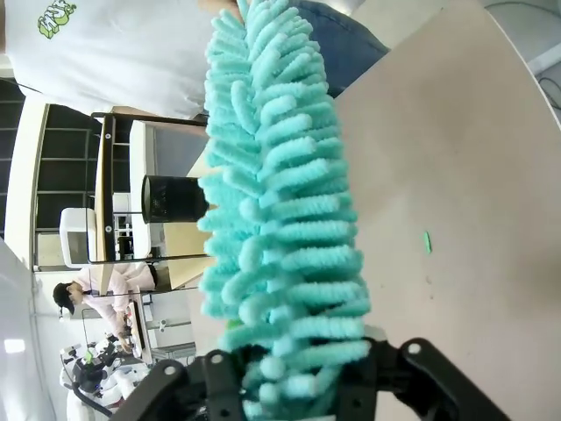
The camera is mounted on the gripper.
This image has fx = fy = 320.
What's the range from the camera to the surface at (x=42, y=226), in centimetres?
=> 459.5
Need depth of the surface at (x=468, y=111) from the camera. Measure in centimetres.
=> 31.2
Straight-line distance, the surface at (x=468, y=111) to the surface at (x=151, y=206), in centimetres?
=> 44.8
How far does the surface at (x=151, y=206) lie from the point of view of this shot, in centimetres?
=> 44.5
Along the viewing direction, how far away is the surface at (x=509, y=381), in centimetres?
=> 25.9
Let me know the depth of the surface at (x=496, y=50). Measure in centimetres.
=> 26.8
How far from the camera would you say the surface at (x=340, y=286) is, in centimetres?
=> 10.2
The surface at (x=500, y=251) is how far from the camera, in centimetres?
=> 28.7
